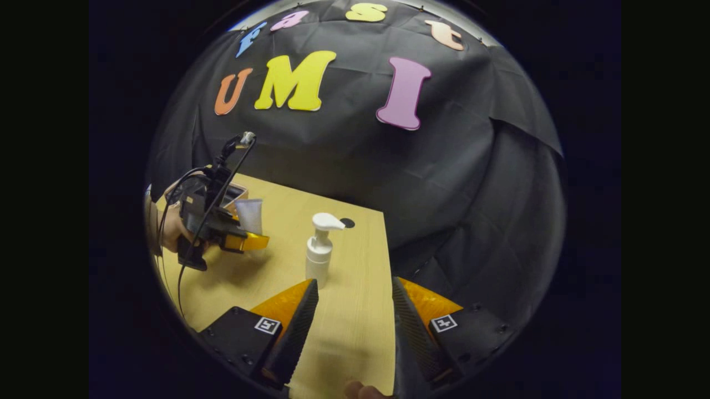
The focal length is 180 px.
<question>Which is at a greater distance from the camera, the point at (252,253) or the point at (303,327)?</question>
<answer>the point at (252,253)</answer>
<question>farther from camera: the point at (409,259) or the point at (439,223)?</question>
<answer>the point at (409,259)</answer>
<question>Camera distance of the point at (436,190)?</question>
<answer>26.5 inches</answer>
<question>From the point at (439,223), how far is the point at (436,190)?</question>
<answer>7.6 inches</answer>
